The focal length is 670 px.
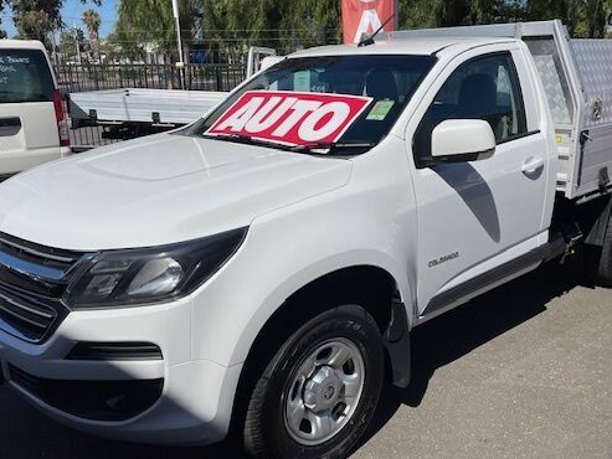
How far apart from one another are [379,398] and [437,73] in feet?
5.68

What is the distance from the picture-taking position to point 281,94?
3841 millimetres

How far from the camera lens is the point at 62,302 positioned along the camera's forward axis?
248cm

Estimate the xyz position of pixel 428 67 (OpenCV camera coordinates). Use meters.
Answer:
(0.65, -0.86, 3.55)

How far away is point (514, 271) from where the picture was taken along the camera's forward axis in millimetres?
4049

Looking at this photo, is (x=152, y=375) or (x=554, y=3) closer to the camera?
(x=152, y=375)

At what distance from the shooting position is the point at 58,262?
8.28ft

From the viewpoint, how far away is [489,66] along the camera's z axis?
391cm

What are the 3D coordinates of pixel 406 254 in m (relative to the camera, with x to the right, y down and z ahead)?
(0.48, 0.12, 3.17)

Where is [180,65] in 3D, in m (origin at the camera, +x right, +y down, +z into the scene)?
(-2.80, -3.69, 15.28)

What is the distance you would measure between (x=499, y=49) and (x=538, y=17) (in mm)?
17343

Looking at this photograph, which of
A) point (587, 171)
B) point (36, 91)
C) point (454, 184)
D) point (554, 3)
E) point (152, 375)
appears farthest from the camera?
point (554, 3)

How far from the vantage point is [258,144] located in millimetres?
3505

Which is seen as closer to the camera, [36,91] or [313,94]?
[313,94]

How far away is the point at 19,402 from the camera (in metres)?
3.74

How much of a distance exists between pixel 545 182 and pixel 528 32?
1.10 metres

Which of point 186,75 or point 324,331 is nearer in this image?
point 324,331

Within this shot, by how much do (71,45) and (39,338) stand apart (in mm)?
22956

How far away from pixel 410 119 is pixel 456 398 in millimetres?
1578

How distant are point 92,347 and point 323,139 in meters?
1.47

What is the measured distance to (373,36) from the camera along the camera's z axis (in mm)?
4712

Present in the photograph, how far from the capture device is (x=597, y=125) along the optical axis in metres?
4.54

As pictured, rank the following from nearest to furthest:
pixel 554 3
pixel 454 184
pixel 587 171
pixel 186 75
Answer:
pixel 454 184
pixel 587 171
pixel 186 75
pixel 554 3
